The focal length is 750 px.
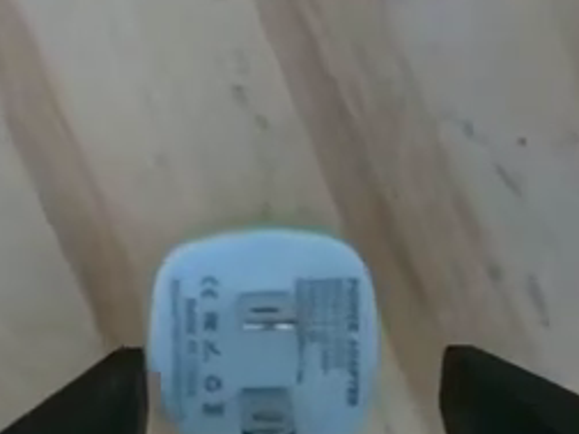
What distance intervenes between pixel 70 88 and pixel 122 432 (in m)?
0.06

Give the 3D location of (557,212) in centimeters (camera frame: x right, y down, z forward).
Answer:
(4.5, -0.1, 13.1)

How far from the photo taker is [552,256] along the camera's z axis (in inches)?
5.16

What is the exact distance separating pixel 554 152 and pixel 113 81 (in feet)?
0.25

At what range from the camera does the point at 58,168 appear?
125 millimetres

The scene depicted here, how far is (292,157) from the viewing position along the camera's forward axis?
0.418 feet

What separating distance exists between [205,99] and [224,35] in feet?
0.04

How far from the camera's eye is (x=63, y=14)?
0.12m

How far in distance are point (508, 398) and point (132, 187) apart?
2.76 inches

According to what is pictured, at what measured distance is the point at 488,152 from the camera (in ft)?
0.42

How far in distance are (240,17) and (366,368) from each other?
6.1 cm

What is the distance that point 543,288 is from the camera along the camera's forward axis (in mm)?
131

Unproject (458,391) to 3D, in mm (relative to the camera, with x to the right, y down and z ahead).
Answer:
(22, 23, 101)

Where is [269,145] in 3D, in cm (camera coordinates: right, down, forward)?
(-0.4, -1.2, 12.7)

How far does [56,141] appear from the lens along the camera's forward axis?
0.411 feet

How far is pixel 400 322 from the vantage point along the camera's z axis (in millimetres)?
130

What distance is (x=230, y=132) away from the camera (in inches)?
4.98
